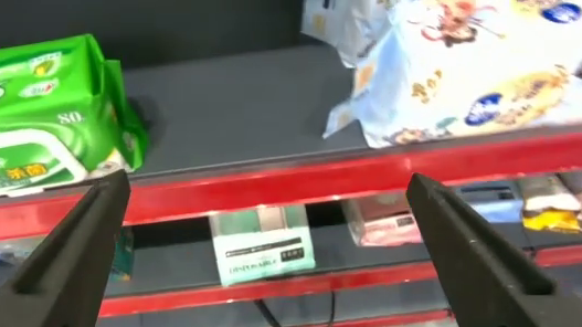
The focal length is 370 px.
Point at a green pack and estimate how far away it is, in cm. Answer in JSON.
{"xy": [1, 117], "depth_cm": 23.1}
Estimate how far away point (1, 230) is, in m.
0.33
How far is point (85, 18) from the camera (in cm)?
42.5
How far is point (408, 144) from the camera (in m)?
0.31
